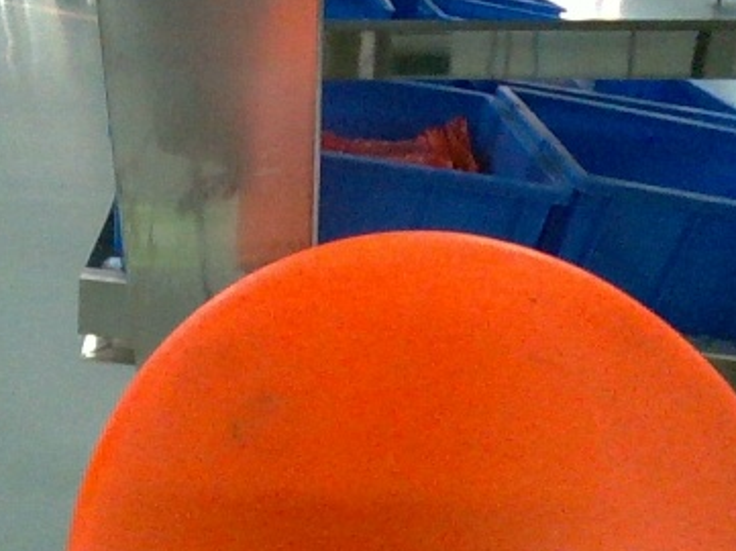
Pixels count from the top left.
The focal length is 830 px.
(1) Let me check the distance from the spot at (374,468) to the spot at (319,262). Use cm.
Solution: 2.0 centimetres
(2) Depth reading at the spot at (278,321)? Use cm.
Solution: 7.4 centimetres
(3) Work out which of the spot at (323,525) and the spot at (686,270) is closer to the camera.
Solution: the spot at (323,525)
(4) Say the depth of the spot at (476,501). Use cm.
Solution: 6.7 centimetres
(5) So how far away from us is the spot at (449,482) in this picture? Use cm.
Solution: 6.8 centimetres
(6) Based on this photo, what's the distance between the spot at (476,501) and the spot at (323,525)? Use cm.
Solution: 1.3 centimetres
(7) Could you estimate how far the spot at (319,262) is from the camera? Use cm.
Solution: 7.6 centimetres
